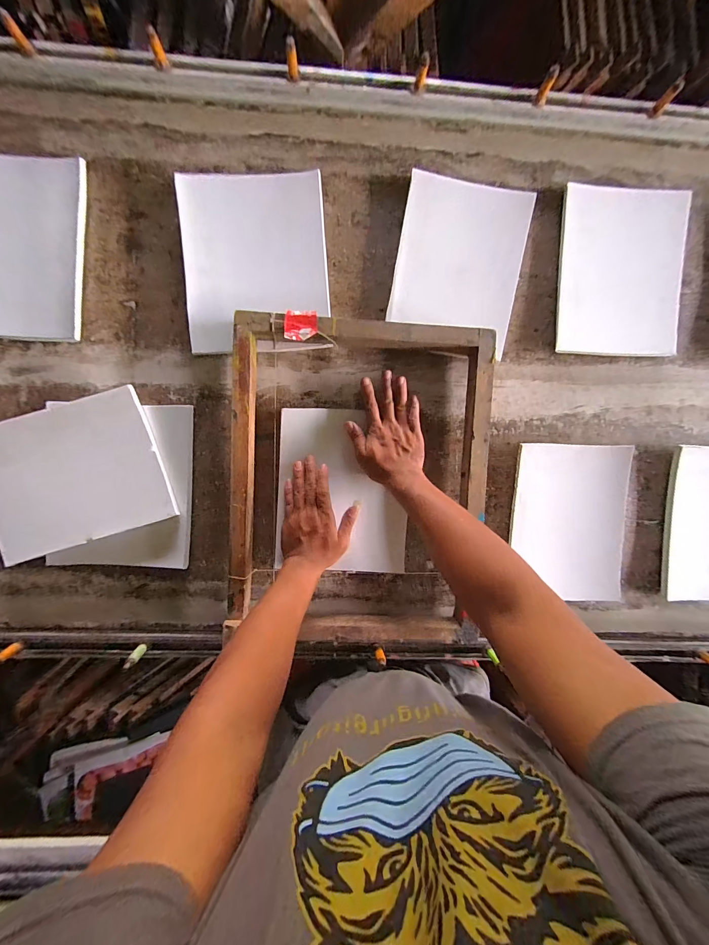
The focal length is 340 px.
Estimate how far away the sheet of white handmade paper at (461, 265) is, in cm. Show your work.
Opposite edges: (531, 192), (497, 361)
True span ~ 28.6 cm
Span in the image = sqrt((531 - 497)**2 + (361 - 192)**2) = 172 px
Distance = focal length * true span / span in the image = 340 * 28.6 / 172 = 56.5 cm
